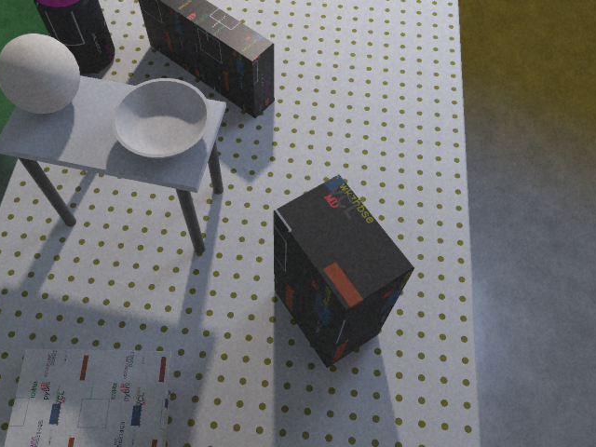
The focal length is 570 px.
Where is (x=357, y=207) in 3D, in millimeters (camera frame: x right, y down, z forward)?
(46, -13, 448)

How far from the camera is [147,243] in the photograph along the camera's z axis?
0.620 meters

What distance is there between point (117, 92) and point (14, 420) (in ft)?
1.028

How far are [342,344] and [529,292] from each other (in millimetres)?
1122

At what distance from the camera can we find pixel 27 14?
73.67 inches

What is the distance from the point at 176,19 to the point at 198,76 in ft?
0.275

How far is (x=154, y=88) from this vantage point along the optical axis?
505mm

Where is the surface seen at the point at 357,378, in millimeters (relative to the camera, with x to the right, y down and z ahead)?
(57, 151, 562)

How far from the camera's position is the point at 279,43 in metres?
0.759

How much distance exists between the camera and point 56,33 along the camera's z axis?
2.161 feet

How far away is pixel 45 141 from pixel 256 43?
0.824ft

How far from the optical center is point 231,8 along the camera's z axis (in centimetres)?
78.5

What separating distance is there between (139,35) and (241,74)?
0.203m

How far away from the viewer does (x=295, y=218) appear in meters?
0.442

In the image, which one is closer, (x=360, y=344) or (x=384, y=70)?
(x=360, y=344)

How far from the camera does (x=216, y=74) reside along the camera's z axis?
685mm

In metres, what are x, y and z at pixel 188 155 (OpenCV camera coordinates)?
(-0.095, -0.059, 0.495)

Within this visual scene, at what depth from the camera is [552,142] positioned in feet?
5.570

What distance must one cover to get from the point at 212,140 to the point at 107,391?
252 millimetres
